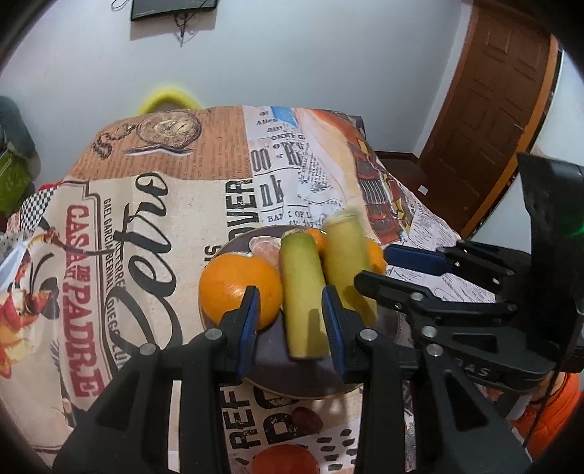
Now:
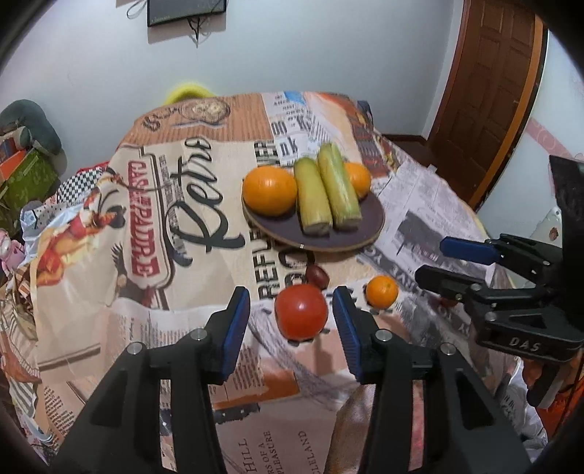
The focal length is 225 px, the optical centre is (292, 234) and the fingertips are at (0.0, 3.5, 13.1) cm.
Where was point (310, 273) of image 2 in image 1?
[297, 416]
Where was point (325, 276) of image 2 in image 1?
[317, 418]
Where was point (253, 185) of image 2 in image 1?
[213, 290]
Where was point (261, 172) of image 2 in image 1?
[225, 268]
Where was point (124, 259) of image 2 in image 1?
[62, 373]
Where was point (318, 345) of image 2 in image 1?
out of view
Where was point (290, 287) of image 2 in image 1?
[271, 446]
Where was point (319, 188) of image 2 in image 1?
[318, 287]
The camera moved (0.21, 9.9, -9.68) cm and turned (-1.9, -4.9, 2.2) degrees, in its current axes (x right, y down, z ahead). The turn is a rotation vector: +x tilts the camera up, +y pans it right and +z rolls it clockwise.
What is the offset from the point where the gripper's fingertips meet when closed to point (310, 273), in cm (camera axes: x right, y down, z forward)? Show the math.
Same point in image 1: (297, 416)
Lens distortion: too large to triangulate
Estimated depth ≈ 22.9 cm
Right of the camera = (x − centre x) × depth ÷ focal length = (310 − 292) × 22.9 ÷ 225 = 1.8 cm
Down from the camera = (y − centre y) × depth ÷ focal length = (273 − 234) × 22.9 ÷ 225 = 4.0 cm
From the fingertips = (right, down, depth) − fingertips = (1.8, 4.0, 22.9) − (0.0, 3.5, 13.1) = (1.8, 0.5, 9.8) cm
Is that point where the fingertips would close? no
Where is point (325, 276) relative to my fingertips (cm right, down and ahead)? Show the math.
Same point in image 1: (317, 418)
Lens distortion: too large to triangulate
Estimated depth ≈ 22.7 cm
Right of the camera = (x − centre x) × depth ÷ focal length = (325 − 292) × 22.7 ÷ 225 = 3.3 cm
Down from the camera = (y − centre y) × depth ÷ focal length = (276 − 234) × 22.7 ÷ 225 = 4.2 cm
From the fingertips = (right, down, depth) − fingertips = (3.3, 4.2, 22.7) − (0.0, 3.5, 13.1) = (3.3, 0.7, 9.6) cm
Is that point where the fingertips would close? no
